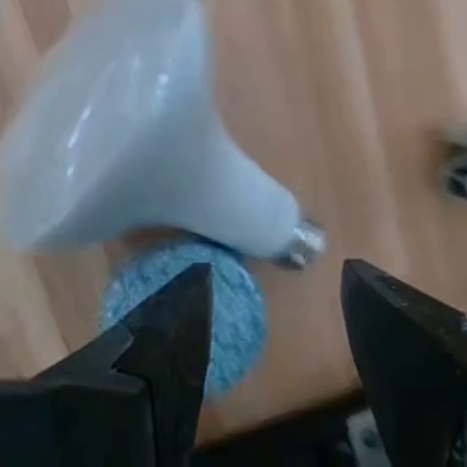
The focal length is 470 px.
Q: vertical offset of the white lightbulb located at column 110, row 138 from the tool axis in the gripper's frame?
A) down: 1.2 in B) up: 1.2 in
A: B
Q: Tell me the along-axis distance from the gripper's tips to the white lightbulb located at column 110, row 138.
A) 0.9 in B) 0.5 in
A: A
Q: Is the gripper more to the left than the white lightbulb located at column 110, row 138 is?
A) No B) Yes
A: A
